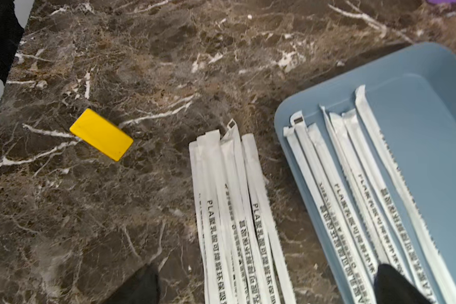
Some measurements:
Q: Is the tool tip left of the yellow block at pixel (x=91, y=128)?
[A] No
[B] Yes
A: [A]
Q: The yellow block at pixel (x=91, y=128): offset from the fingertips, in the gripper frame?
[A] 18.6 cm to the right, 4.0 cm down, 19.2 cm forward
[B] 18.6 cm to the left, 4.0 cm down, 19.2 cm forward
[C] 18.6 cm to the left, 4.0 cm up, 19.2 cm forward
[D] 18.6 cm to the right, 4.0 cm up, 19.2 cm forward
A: [B]
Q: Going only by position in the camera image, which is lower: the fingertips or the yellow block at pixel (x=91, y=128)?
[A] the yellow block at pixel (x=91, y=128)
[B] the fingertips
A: [B]
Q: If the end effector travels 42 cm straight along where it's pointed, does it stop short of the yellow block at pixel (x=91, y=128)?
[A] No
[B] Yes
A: [A]
